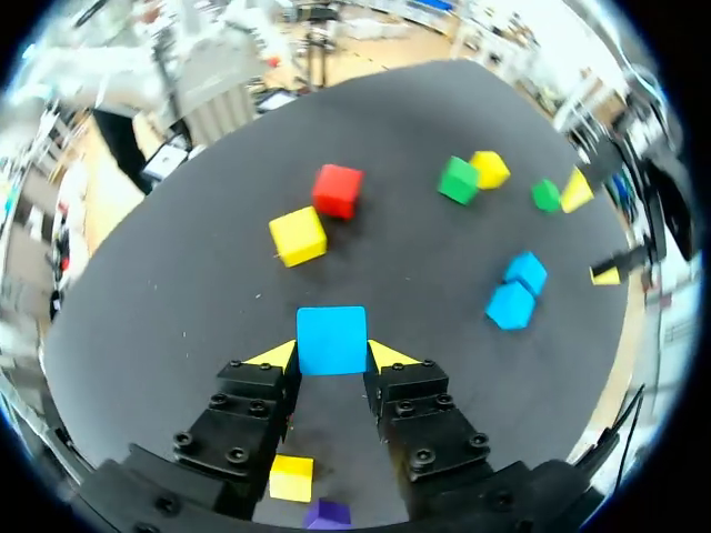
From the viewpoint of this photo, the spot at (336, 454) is 14 centimeters away.
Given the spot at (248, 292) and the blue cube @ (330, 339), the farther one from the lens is the spot at (248, 292).
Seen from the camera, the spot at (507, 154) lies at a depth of 24 centimeters.
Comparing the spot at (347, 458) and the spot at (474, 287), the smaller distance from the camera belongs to the spot at (347, 458).
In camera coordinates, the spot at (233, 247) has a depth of 19 centimeters.
